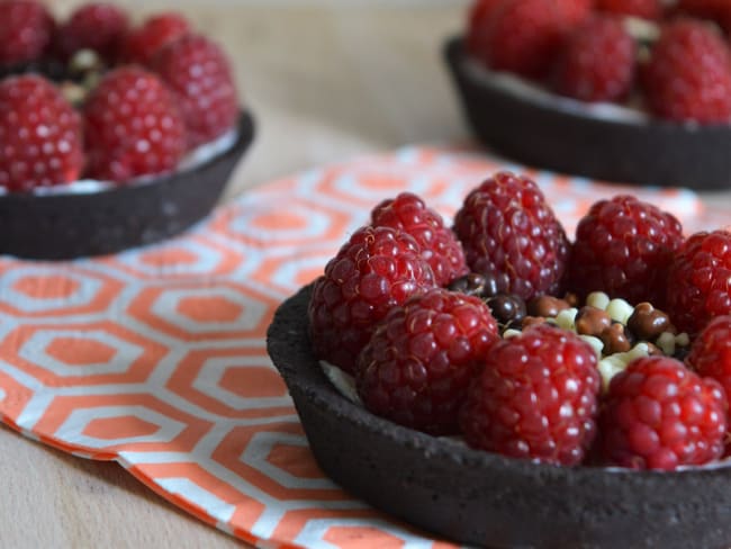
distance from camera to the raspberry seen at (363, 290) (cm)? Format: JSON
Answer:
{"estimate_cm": 28.0}
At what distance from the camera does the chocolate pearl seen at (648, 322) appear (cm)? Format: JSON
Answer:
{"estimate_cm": 28.6}
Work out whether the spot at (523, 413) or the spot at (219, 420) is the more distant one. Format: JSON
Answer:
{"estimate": "spot at (219, 420)"}
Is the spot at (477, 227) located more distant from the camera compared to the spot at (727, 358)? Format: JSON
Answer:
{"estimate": true}
